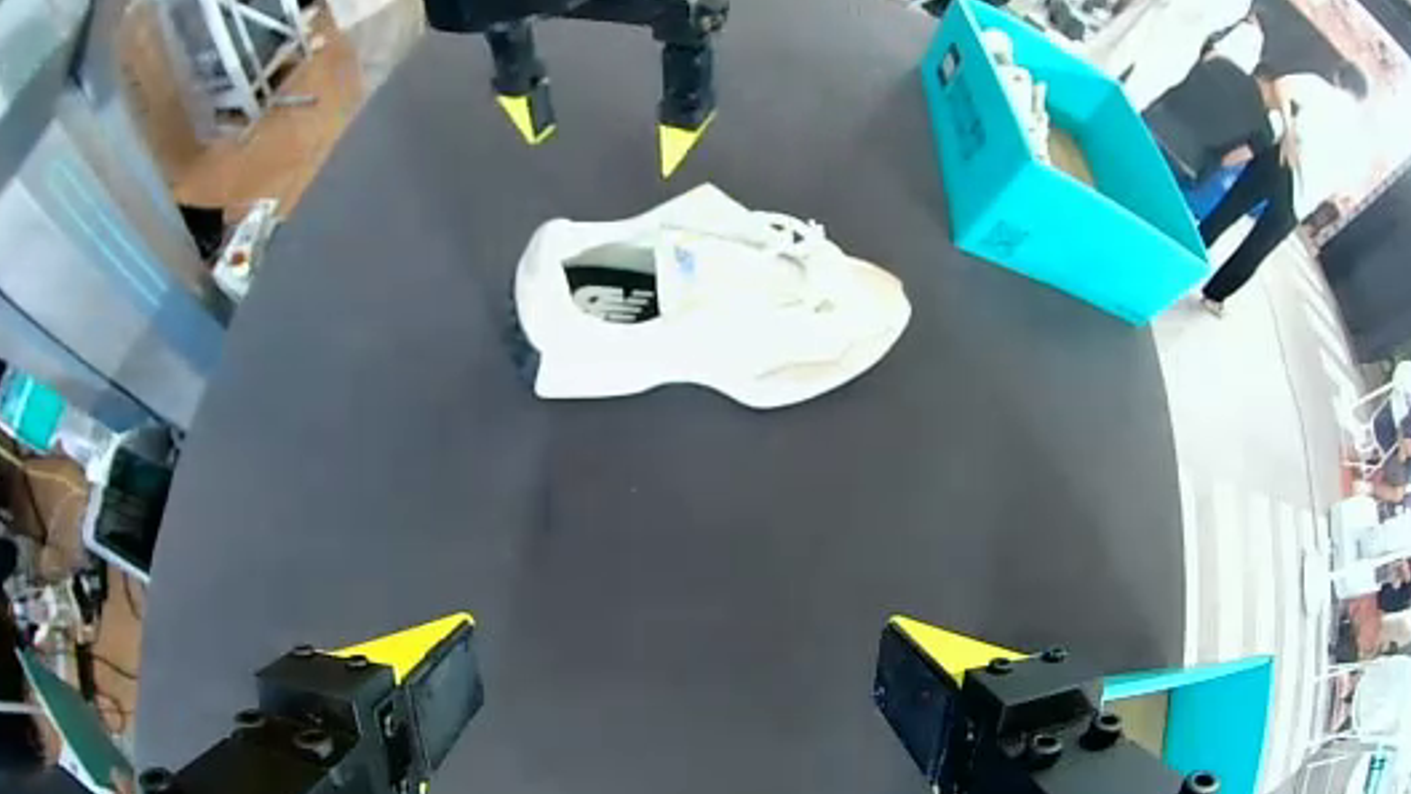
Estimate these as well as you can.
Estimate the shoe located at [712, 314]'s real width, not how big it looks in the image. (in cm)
13.5cm.
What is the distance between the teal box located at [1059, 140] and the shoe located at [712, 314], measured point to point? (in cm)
71.8cm.
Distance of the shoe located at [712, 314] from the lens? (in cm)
31.7cm.
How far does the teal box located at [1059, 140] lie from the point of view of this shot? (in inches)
24.4in.
